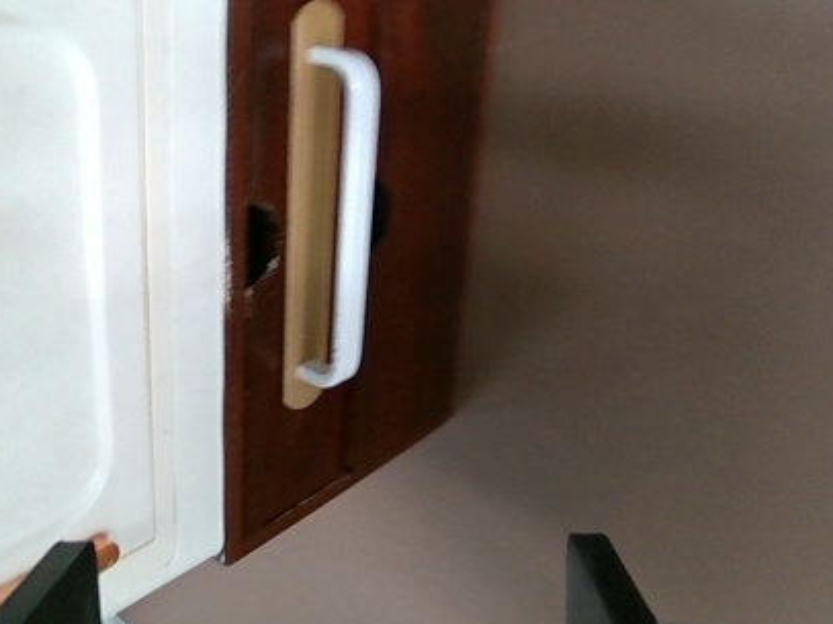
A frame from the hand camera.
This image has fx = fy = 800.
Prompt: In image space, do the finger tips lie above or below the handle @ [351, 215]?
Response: below

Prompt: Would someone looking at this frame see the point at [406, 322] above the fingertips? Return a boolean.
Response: true

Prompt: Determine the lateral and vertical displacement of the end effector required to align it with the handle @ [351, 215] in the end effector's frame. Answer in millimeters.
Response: left 3 mm / up 36 mm

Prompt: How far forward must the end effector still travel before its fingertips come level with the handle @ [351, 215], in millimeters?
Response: 216 mm

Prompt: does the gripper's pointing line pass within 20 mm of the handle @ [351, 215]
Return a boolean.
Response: false

